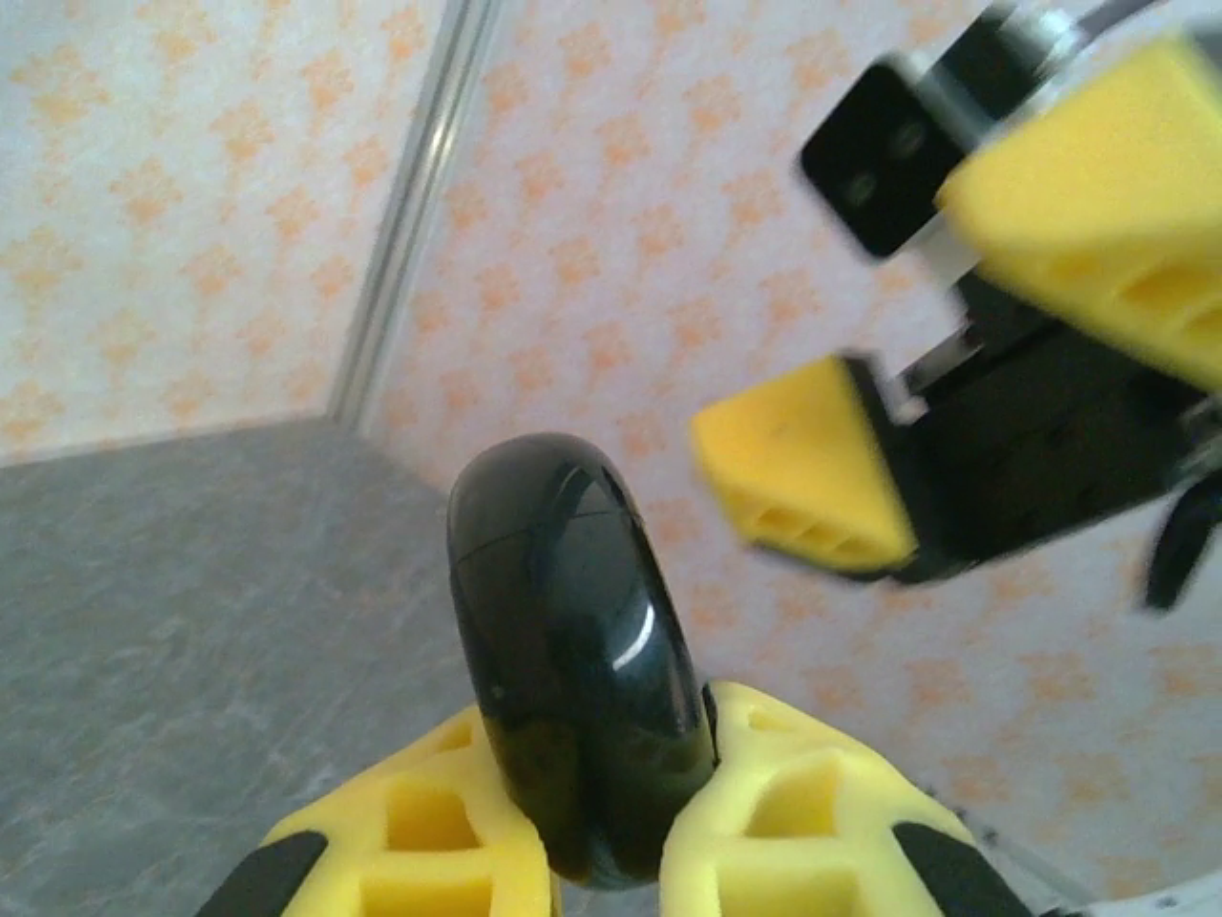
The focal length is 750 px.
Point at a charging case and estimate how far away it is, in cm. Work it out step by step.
Position in the image: (573, 612)
Edge pixels: (478, 700), (679, 621)
Size in pixels = sqrt((679 - 478)^2 + (700 - 621)^2) = 216 px
Actual size ≈ 1.9 cm
Depth = focal length * actual size / size in pixels = 750 * 1.9 / 216 = 6.6 cm
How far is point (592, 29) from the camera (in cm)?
70.8
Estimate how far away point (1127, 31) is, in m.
0.545
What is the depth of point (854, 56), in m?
0.619
